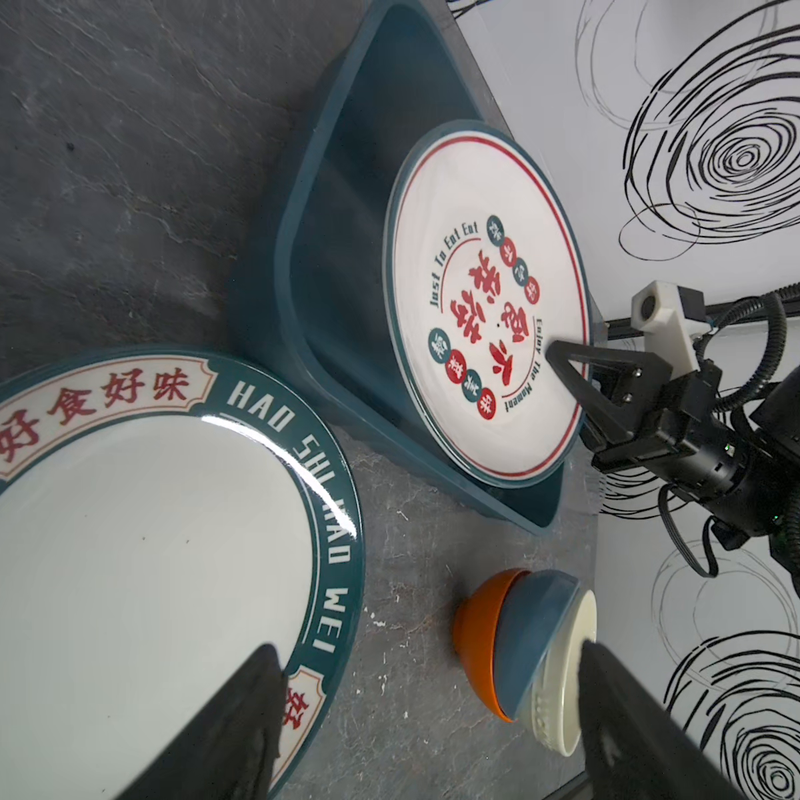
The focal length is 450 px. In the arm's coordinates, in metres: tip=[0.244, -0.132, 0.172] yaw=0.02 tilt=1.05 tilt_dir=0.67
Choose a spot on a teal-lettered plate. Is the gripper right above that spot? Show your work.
Teal-lettered plate: pixel (115, 529)
Where the gripper would land: (122, 561)
Error right in the image ~ -0.004 m
Error up in the image ~ 0.013 m
Image right, in the arm's axes = (cos(yaw), sin(yaw)) = (cos(0.02), sin(0.02)) = (1.000, 0.020)
Image up, in the arm's axes = (-sin(yaw), cos(yaw)) = (-0.020, 1.000)
Move = error right * image right + error up * image up = -0.004 * (1.000, 0.020) + 0.013 * (-0.020, 1.000) = (-0.004, 0.013) m
New position = tip + move = (0.244, -0.132) + (-0.004, 0.013) = (0.240, -0.119) m
Distance to move = sqrt((-0.004)**2 + 0.013**2) = 0.014 m
Lined up (within 0.02 m)? 0.014 < 0.02, so yes
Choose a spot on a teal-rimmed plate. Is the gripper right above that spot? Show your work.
Teal-rimmed plate: pixel (484, 271)
Where the gripper would land: (122, 561)
Error right in the image ~ 0.160 m
Error up in the image ~ 0.145 m
Image right, in the arm's axes = (cos(yaw), sin(yaw)) = (cos(0.02), sin(0.02)) = (1.000, 0.020)
Image up, in the arm's axes = (-sin(yaw), cos(yaw)) = (-0.020, 1.000)
Move = error right * image right + error up * image up = 0.160 * (1.000, 0.020) + 0.145 * (-0.020, 1.000) = (0.157, 0.148) m
New position = tip + move = (0.244, -0.132) + (0.157, 0.148) = (0.401, 0.016) m
Distance to move = sqrt(0.157**2 + 0.148**2) = 0.216 m
Lined up (within 0.02 m)? 0.216 >= 0.02, so no
